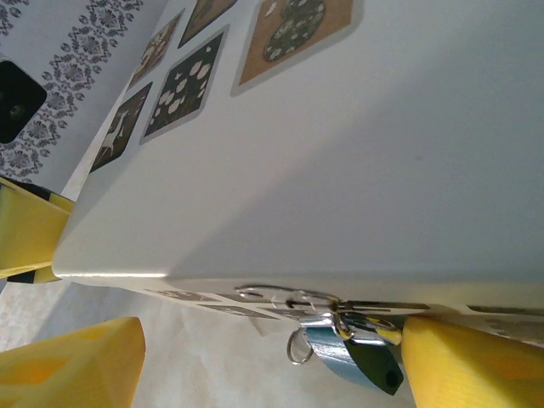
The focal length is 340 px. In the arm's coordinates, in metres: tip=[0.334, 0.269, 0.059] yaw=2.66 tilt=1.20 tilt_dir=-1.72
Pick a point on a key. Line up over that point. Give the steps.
Key: at (349, 353)
Going straight down, the gripper lands at: (274, 333)
Offset right in the image ≈ 0.016 m
Offset up in the image ≈ -0.005 m
Image right, in the arm's axes = (cos(yaw), sin(yaw)) = (cos(2.66), sin(2.66)) = (-0.886, 0.463)
Image up, in the arm's axes = (-sin(yaw), cos(yaw)) = (-0.463, -0.886)
Move = offset right × image right + offset up × image up = 0.016 × (-0.886, 0.463) + (-0.005) × (-0.463, -0.886) = (-0.012, 0.012) m
Goal = tip + move = (0.334, 0.269) + (-0.012, 0.012) = (0.322, 0.281) m
Distance to move = √((-0.012)² + 0.012²) = 0.017 m
Lined up to begin with (within 0.02 m)? 0.017 < 0.02, so yes
